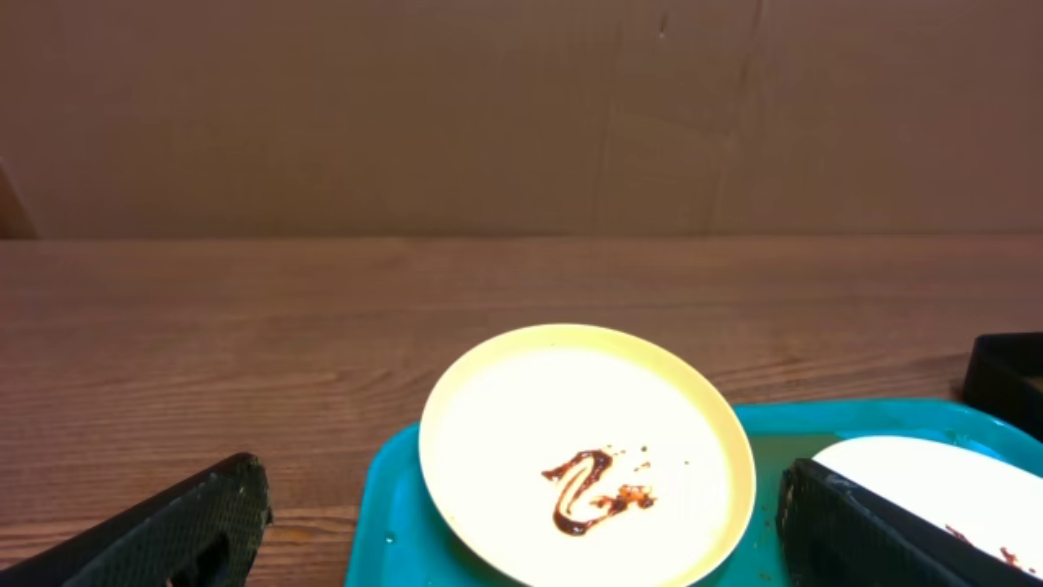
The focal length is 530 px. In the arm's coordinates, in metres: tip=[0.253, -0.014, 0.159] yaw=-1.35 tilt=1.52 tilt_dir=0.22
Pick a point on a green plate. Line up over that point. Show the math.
Green plate: pixel (587, 452)
Going straight down, the gripper lands: below the picture
Gap right in the picture ≈ 0.046 m
Gap up in the picture ≈ 0.158 m
Picture right, in the arm's axes = (cos(yaw), sin(yaw)) = (cos(-1.35), sin(-1.35)) = (0.219, -0.976)
Picture up, in the arm's axes = (-sin(yaw), cos(yaw)) = (0.976, 0.219)
Move = gap right × picture right + gap up × picture up = 0.046 × (0.219, -0.976) + 0.158 × (0.976, 0.219) = (0.164, -0.010) m
New position = tip + move = (0.253, -0.014) + (0.164, -0.010) = (0.417, -0.024) m
Distance to move = √(0.164² + (-0.010)²) = 0.164 m
Lined up before moving (within 0.02 m)? 0.164 ≥ 0.02, so no
